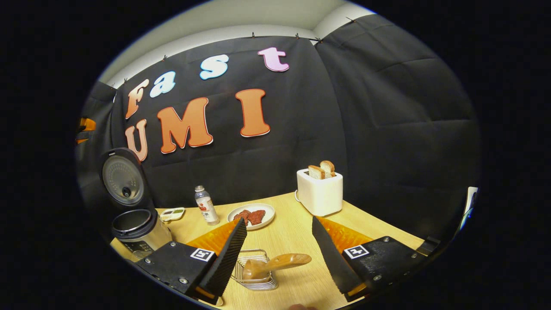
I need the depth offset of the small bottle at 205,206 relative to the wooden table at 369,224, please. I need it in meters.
0.127 m.

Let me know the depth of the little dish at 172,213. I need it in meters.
0.533 m.

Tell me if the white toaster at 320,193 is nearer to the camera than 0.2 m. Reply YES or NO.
NO.

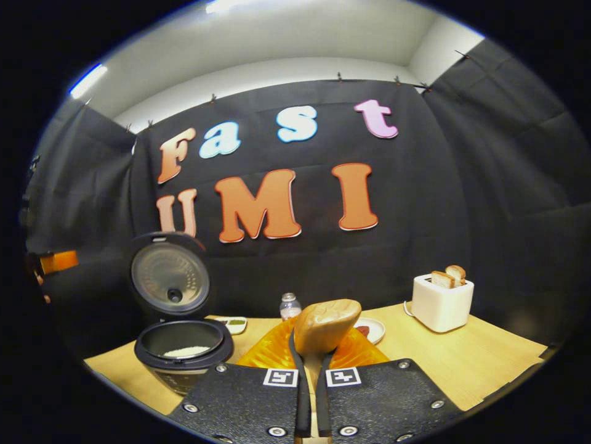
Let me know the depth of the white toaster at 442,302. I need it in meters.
0.365 m.

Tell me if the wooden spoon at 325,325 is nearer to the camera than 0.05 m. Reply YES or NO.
NO.

